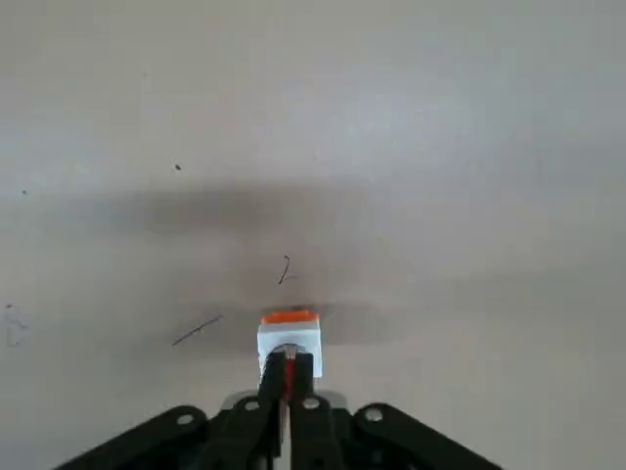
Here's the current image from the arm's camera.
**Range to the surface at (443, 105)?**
24.6 centimeters

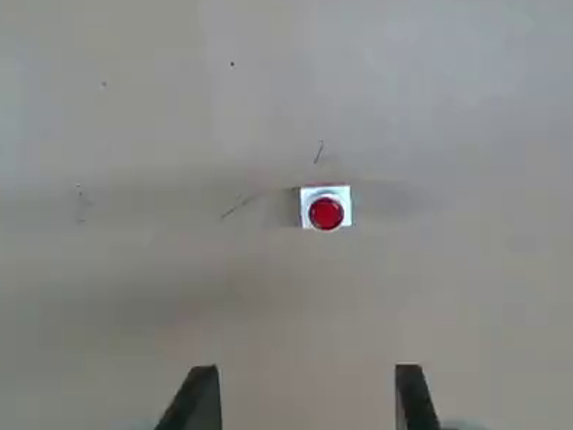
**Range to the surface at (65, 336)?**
49.7 centimeters

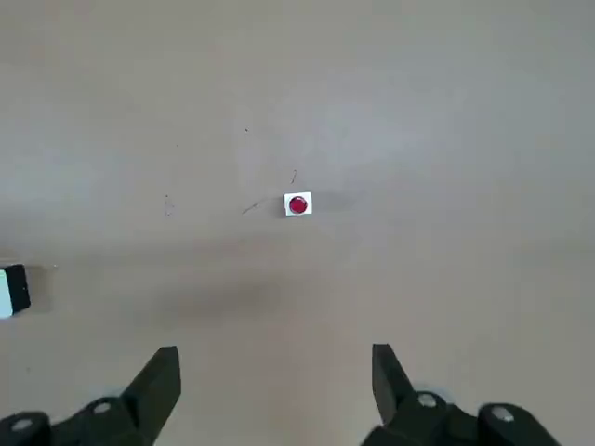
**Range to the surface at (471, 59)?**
51.8 centimeters

